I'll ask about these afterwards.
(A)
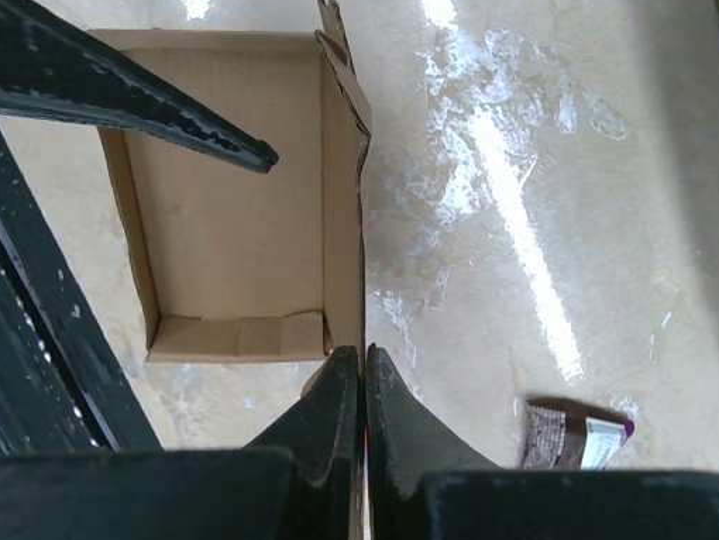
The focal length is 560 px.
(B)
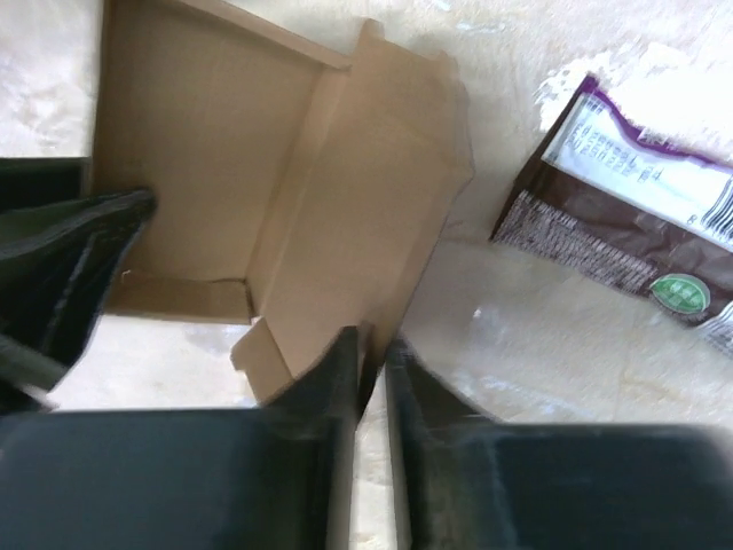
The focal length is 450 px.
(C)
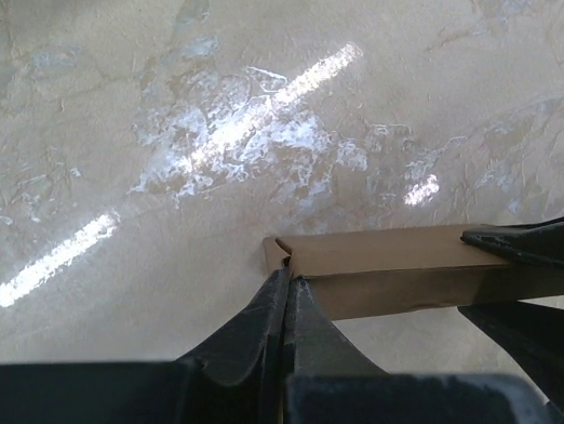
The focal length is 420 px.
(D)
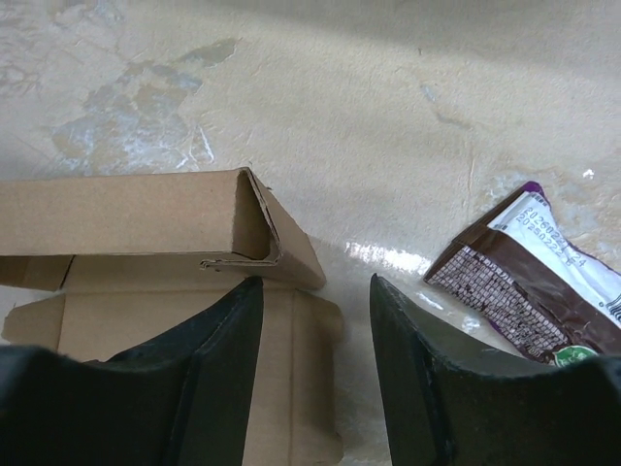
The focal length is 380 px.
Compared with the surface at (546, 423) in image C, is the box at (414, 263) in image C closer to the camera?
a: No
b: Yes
a
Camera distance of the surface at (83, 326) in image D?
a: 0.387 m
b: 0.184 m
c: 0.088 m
b
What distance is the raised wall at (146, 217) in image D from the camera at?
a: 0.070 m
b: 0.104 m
b
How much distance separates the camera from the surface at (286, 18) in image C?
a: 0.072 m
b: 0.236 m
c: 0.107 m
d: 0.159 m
b
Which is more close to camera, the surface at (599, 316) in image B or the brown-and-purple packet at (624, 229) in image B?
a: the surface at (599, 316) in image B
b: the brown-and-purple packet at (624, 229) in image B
b
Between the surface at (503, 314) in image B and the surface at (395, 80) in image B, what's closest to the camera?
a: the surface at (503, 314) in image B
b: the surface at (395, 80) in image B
b
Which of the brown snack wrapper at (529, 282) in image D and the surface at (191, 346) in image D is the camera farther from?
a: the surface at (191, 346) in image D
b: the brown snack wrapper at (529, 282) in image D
b
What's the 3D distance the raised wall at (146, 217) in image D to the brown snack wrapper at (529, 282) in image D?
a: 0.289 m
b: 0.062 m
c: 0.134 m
c
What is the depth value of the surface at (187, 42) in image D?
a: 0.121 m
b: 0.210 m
b
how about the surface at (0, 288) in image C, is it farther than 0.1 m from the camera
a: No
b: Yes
b
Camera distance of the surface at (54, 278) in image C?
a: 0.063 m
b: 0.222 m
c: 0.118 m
b
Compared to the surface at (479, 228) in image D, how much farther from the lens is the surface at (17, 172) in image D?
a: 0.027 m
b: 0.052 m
b
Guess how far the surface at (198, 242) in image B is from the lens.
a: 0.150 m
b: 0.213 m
b
